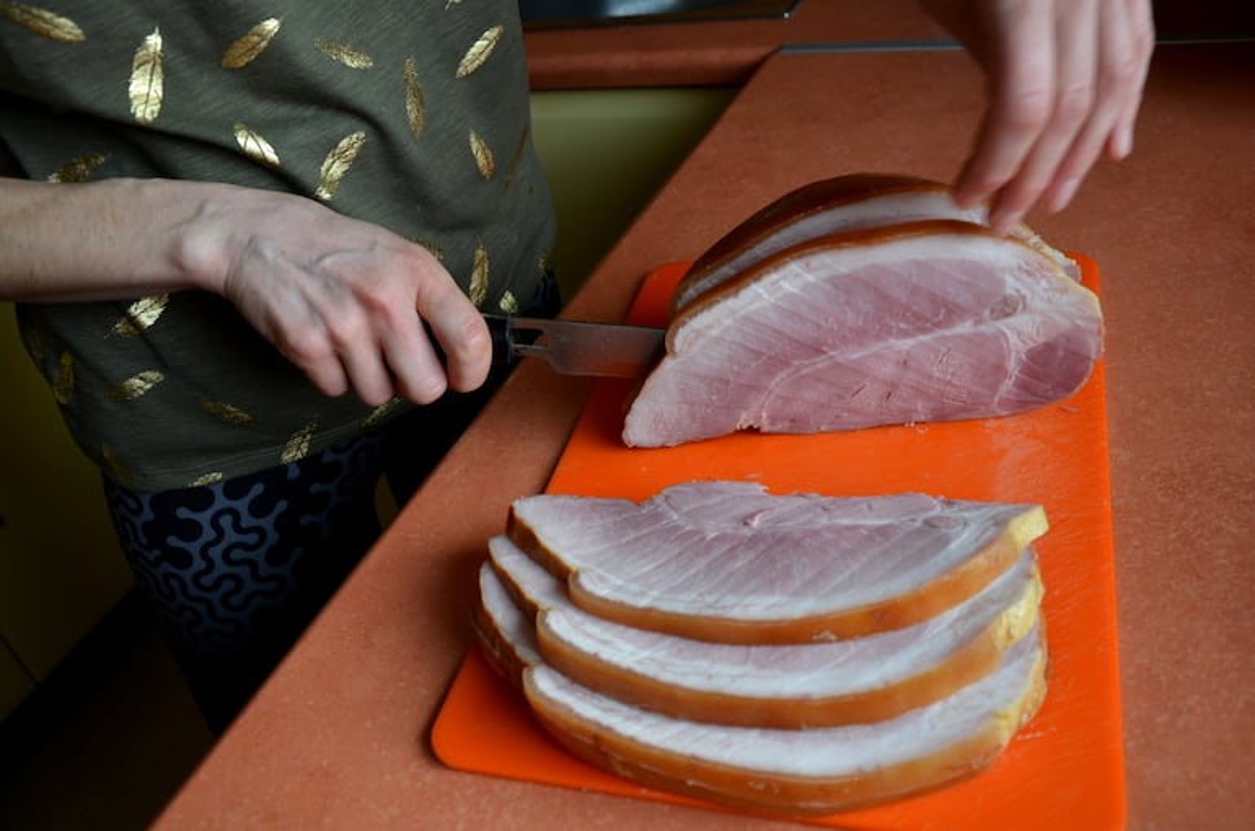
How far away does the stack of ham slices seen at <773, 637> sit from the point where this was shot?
about 63.1 cm
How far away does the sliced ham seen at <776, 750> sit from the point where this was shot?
about 61.0 cm
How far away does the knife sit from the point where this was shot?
about 79.6 cm
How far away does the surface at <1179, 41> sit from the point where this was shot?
about 108.1 cm
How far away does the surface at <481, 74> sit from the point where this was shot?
about 83.8 cm
